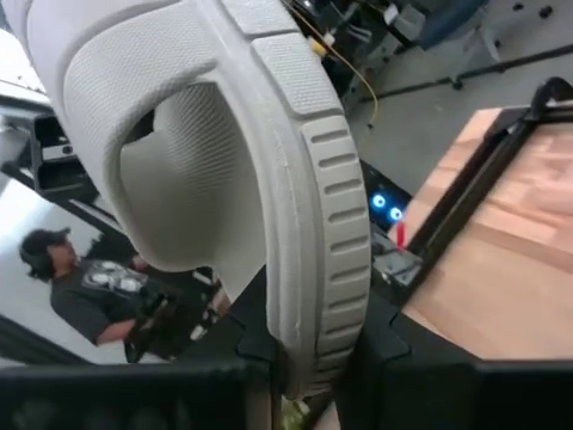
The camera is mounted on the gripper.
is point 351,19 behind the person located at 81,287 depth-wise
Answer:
yes
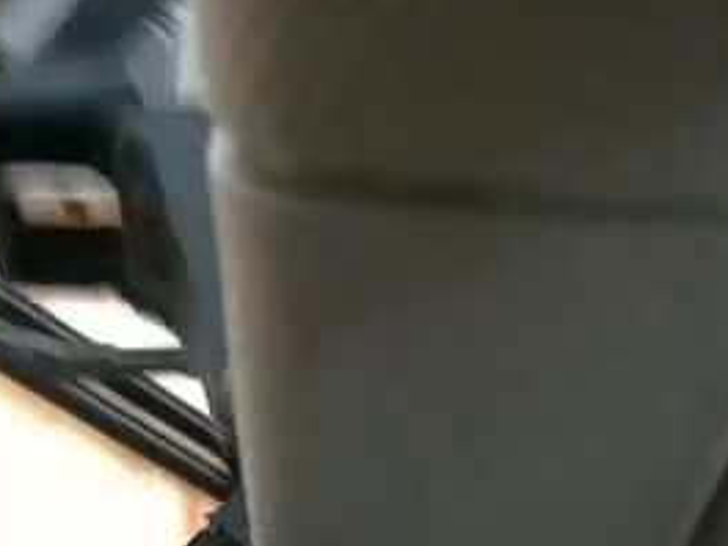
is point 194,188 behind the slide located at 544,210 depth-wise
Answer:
yes
